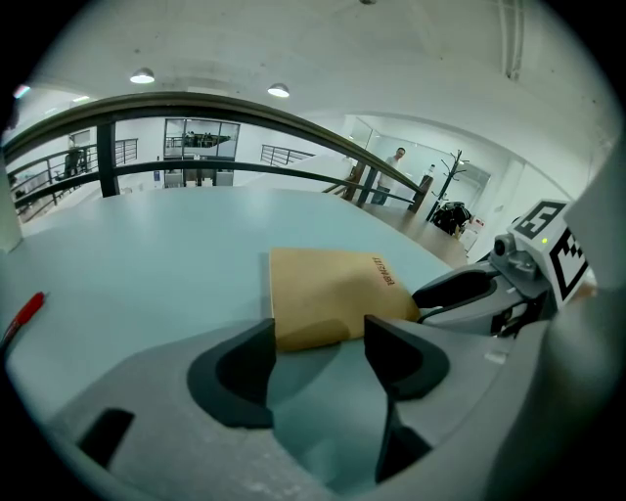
- Determine the distance from the spot at pixel 400,283 to the spot at pixel 226,288. Use centimetres. Leave out the unit.
= 21.6
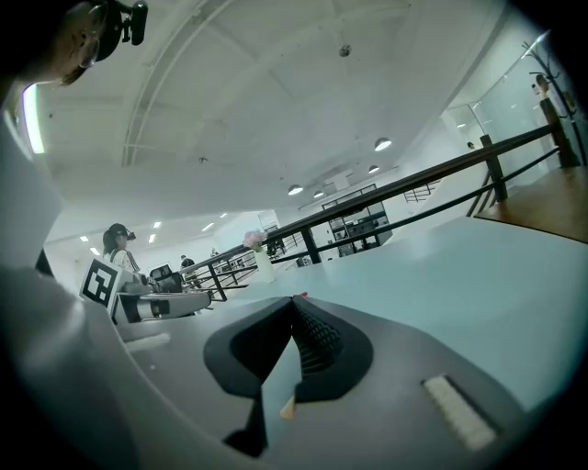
- Determine the distance from the spot at pixel 387,272 to the spot at pixel 224,121. Use centimetres. Leave out the unit.
= 363.7
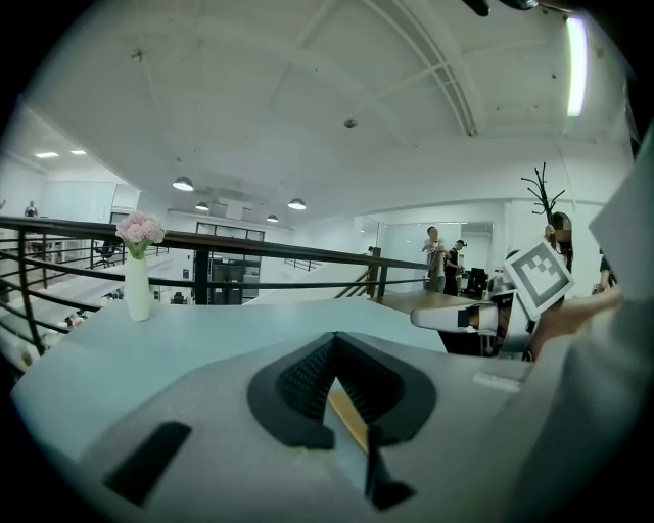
- Determine the distance from the spot at pixel 389,200 to the spot at pixel 394,195. Use centimetres. Leave out the unit.
= 16.7
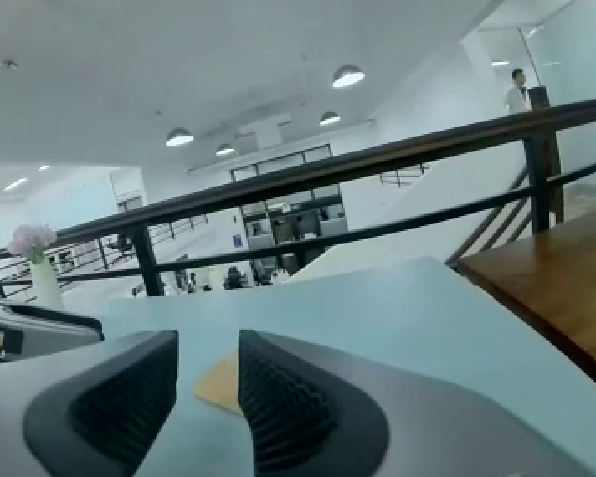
- Determine the distance from the spot at pixel 156,205 to the spot at pixel 339,159. Use centimetres. Leave out the unit.
= 60.9
